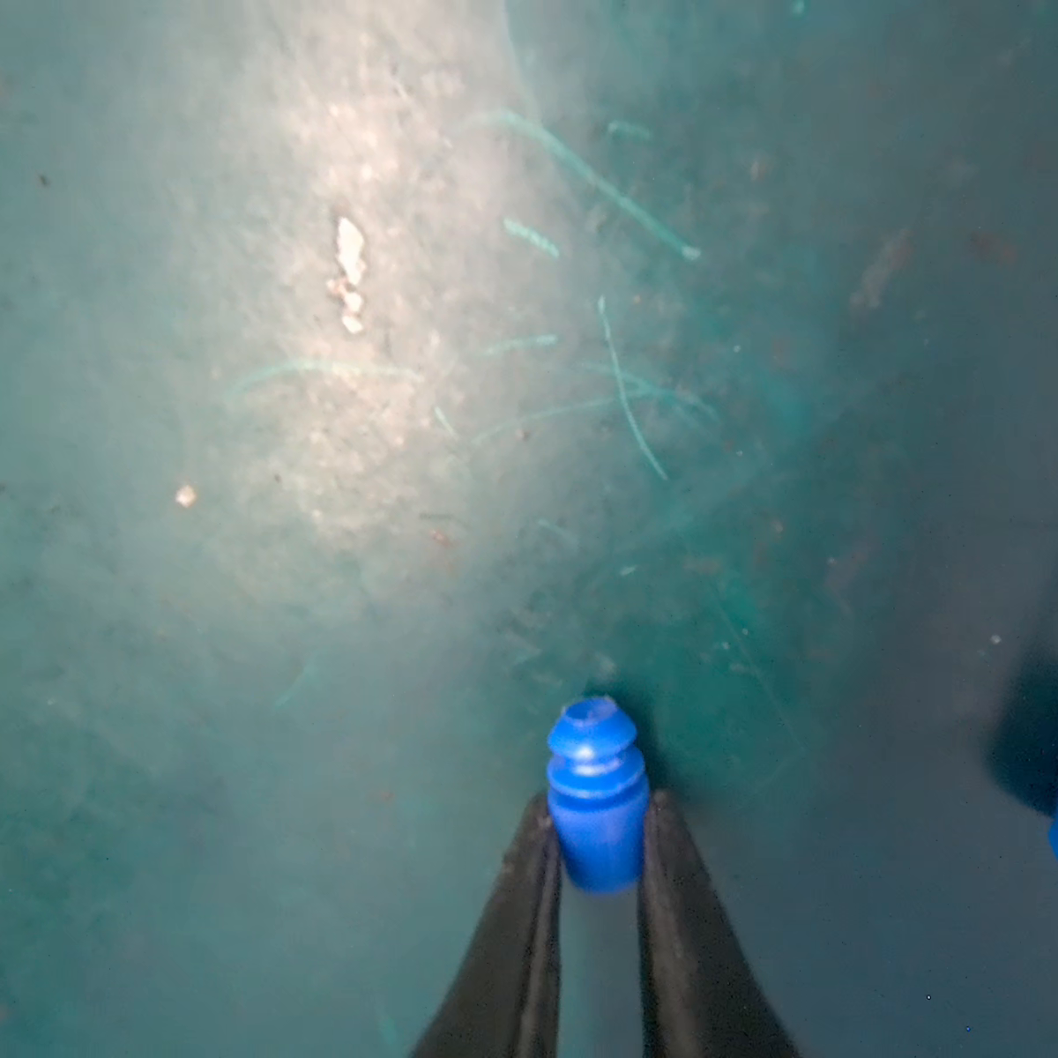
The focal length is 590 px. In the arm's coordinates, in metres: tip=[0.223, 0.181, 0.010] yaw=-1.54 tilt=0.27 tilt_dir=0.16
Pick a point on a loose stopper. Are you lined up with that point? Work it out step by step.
Loose stopper: at (595, 787)
Going straight down, the gripper lands at: (589, 833)
Offset right in the picture ≈ 0.001 m
Offset up in the picture ≈ 0.013 m
Picture right, in the arm's axes = (cos(yaw), sin(yaw)) = (cos(-1.54), sin(-1.54)) = (0.031, -1.000)
Picture up, in the arm's axes = (-sin(yaw), cos(yaw)) = (1.000, 0.031)
Move = offset right × picture right + offset up × picture up = 0.001 × (0.031, -1.000) + 0.013 × (1.000, 0.031) = (0.013, -0.001) m
New position = tip + move = (0.223, 0.181) + (0.013, -0.001) = (0.236, 0.180) m
Length of the move = √(0.013² + (-0.001)²) = 0.013 m
Lined up (within 0.02 m)? 0.013 < 0.02, so yes
